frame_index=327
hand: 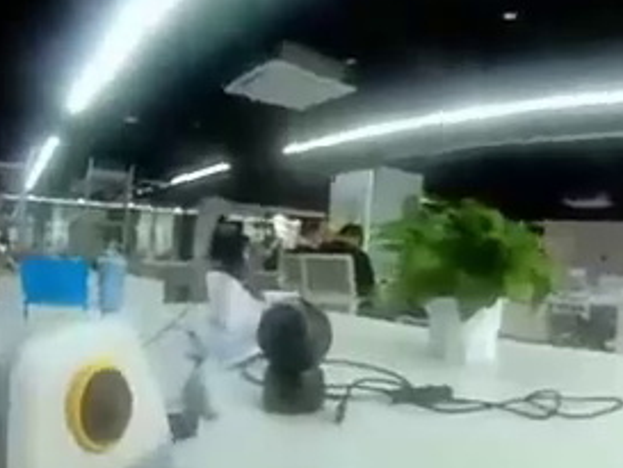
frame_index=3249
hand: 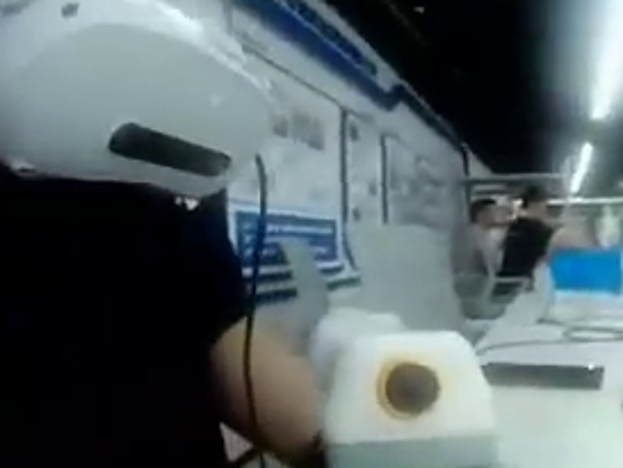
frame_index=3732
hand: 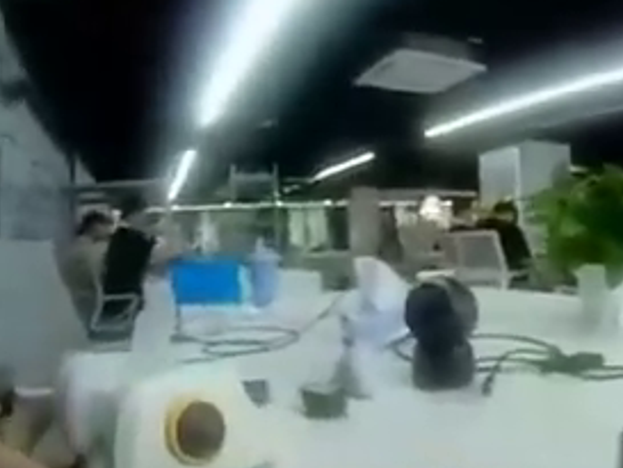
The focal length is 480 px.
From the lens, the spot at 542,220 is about 0.81 metres away.
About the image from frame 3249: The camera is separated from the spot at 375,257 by 1.29 metres.
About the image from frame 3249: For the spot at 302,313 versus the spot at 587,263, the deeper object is the spot at 302,313.
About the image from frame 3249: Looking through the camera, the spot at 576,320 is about 0.88 metres away.
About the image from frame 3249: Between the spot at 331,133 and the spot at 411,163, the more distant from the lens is the spot at 411,163.
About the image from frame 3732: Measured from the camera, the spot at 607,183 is 0.72 metres away.
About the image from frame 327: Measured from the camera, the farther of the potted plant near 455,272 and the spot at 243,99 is the spot at 243,99.
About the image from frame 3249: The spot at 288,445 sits 0.33 metres from the camera.
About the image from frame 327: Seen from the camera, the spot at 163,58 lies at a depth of 3.88 metres.
